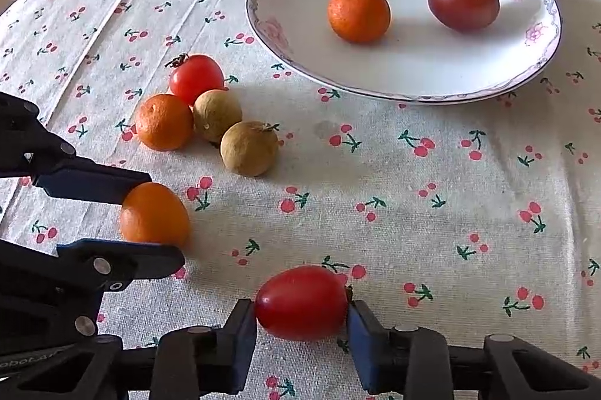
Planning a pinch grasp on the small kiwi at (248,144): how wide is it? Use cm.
about 2.6 centimetres
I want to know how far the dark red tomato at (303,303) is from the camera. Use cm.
about 13.7 centimetres
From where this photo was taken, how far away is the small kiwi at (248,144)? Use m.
about 0.192 metres
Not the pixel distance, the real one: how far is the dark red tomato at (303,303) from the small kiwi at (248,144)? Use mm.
about 84 millimetres
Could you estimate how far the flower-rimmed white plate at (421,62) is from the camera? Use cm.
about 21.9 centimetres
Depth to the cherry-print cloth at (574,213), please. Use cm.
about 17.4 centimetres
